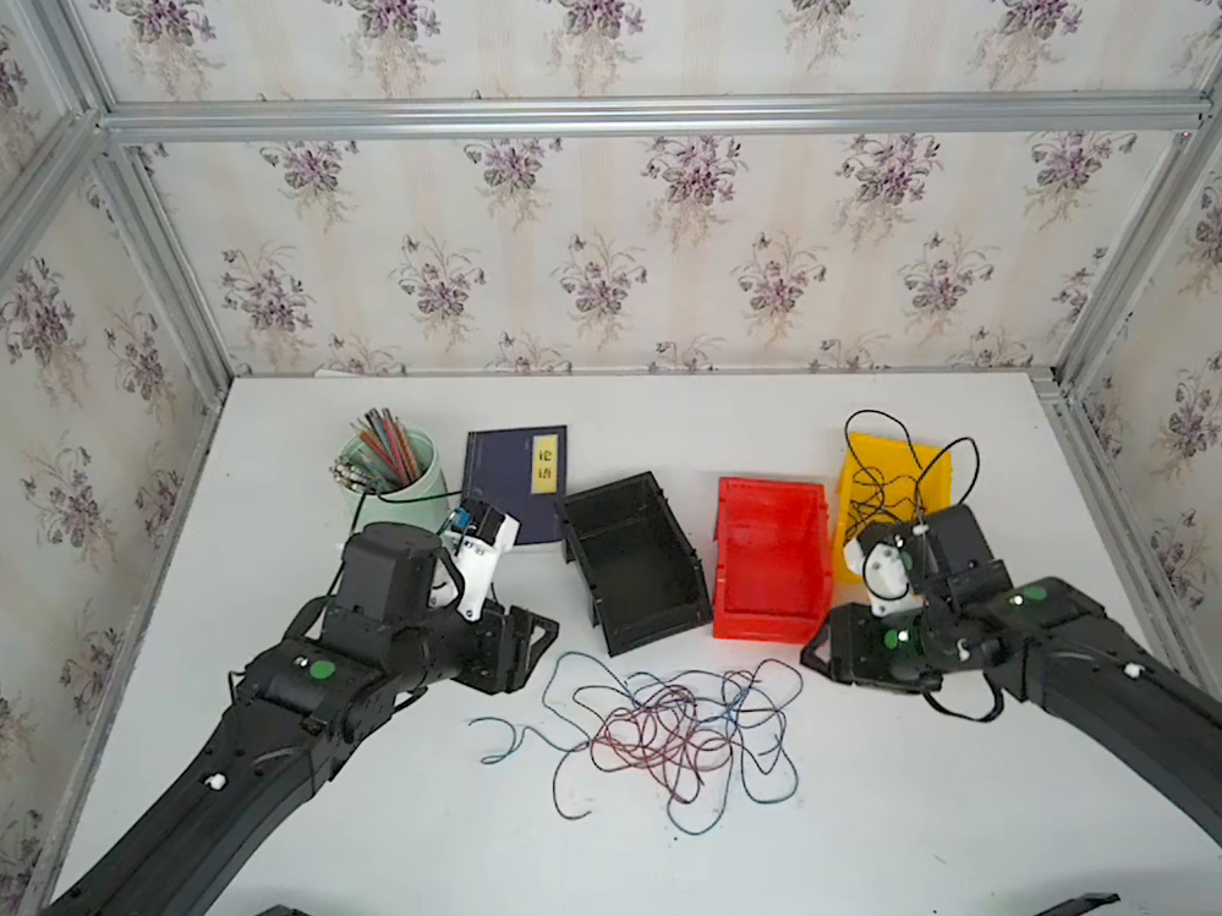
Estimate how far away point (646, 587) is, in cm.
112.1
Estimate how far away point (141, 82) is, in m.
0.955
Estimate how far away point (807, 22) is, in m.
0.931
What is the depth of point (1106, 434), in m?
1.218
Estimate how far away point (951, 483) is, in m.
1.036
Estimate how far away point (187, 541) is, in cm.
106.4
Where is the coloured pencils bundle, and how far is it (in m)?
(379, 453), 0.973 m
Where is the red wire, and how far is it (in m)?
(681, 741), 0.892 m
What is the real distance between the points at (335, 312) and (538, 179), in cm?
34.0
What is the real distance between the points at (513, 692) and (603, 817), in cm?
21.9
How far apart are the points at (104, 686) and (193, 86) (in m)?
0.662
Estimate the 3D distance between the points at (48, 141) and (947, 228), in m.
1.009
